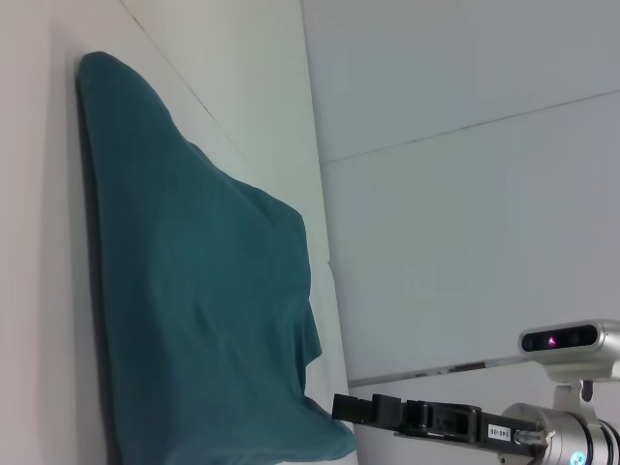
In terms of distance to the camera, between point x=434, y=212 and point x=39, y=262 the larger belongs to point x=434, y=212.
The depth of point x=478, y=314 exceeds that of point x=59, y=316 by 56.6 cm.
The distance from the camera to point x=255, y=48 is 75.2 cm.
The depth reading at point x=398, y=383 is 85.1 cm.
